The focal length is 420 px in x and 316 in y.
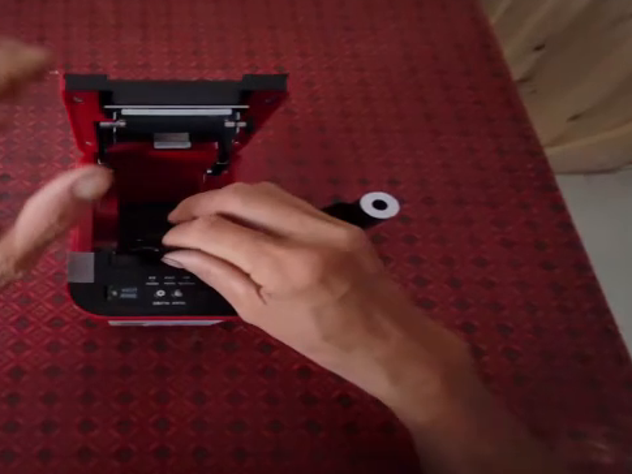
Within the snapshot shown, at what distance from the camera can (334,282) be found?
0.185 metres

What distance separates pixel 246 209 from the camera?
195 millimetres

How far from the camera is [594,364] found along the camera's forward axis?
0.453 metres

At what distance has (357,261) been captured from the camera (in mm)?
193

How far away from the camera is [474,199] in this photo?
48.1 cm

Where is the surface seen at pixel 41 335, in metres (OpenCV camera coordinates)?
(-0.196, 0.100, 0.267)

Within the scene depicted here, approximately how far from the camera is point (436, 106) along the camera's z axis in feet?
1.685

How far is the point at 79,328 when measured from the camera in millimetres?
280

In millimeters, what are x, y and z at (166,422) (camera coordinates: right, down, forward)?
(-99, 179, 283)

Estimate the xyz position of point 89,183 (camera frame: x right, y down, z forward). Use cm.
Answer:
(-7.7, -2.7, 13.8)

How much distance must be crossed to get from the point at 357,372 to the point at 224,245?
0.096 metres

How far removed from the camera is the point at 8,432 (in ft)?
0.754

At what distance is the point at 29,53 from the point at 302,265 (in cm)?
14.3

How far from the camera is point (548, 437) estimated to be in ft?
1.338
